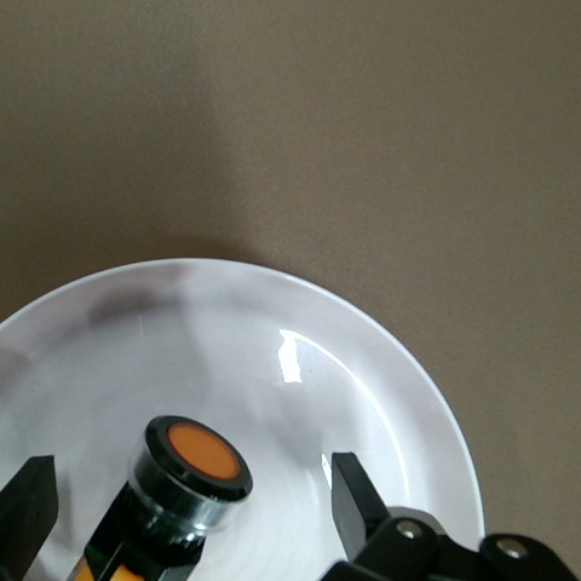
Side offset from my fingertips to the pink plate @ [343, 364]?
Right by 5.0 cm
Say how far the tool tip is from the orange switch @ [187, 478].
4.3 cm
Tell me the up/down offset of the pink plate @ [343, 364] relative to the end effector's line of sight in the wrist image.
Up by 3.6 cm
